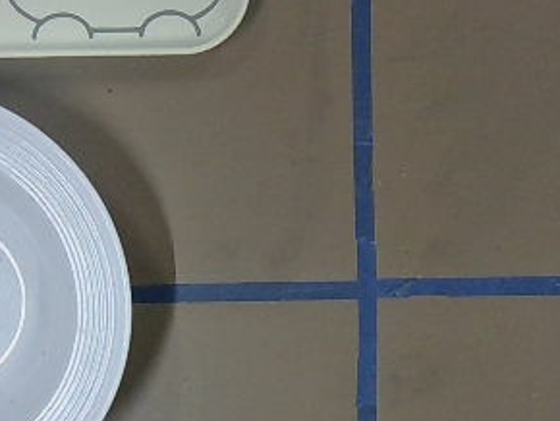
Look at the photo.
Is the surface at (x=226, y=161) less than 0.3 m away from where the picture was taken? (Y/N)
N.

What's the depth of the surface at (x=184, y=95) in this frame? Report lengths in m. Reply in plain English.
Its depth is about 0.470 m.

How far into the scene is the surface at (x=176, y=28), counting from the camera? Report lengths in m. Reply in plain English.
Looks like 0.467 m.

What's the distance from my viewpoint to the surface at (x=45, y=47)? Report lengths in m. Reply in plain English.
0.471 m or so.

